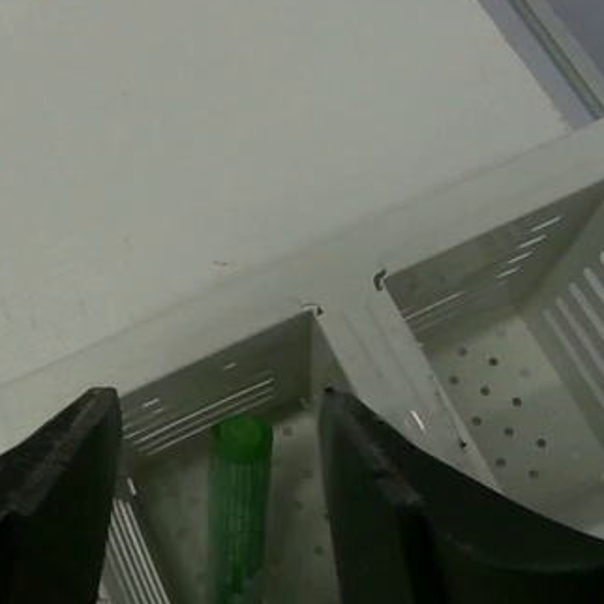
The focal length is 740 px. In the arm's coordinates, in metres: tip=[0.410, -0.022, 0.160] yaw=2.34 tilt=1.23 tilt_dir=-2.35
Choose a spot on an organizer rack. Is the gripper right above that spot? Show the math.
Organizer rack: at (167, 359)
Spot straight below the gripper: (240, 476)
Gap right in the image ~ -0.015 m
Gap up in the image ~ 0.020 m
Image right, in the arm's axes = (cos(yaw), sin(yaw)) = (cos(2.34), sin(2.34)) = (-0.696, 0.718)
Image up, in the arm's axes = (-sin(yaw), cos(yaw)) = (-0.718, -0.696)
Move = gap right * image right + gap up * image up = -0.015 * (-0.696, 0.718) + 0.020 * (-0.718, -0.696) = (-0.004, -0.025) m
New position = tip + move = (0.410, -0.022) + (-0.004, -0.025) = (0.406, -0.047) m
Length of the move = sqrt((-0.004)**2 + (-0.025)**2) = 0.025 m
Lined up (within 0.02 m)? 0.025 >= 0.02, so no
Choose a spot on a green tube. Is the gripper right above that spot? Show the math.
Green tube: at (242, 516)
Spot straight below the gripper: (240, 476)
Gap right in the image ~ 0.000 m
Gap up in the image ~ -0.011 m
Image right, in the arm's axes = (cos(yaw), sin(yaw)) = (cos(2.34), sin(2.34)) = (-0.696, 0.718)
Image up, in the arm's axes = (-sin(yaw), cos(yaw)) = (-0.718, -0.696)
Move = gap right * image right + gap up * image up = 0.000 * (-0.696, 0.718) + (-0.011) * (-0.718, -0.696) = (0.008, 0.008) m
New position = tip + move = (0.410, -0.022) + (0.008, 0.008) = (0.418, -0.014) m
Length of the move = sqrt(0.008**2 + 0.008**2) = 0.011 m
Lined up (within 0.02 m)? 0.011 < 0.02, so yes
